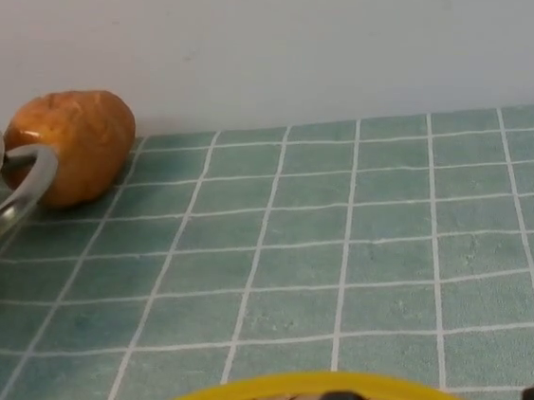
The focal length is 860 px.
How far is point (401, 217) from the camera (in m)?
0.432
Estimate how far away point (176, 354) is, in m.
0.360
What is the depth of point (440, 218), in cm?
42.8
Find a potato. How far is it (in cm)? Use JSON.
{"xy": [69, 143], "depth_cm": 43.5}
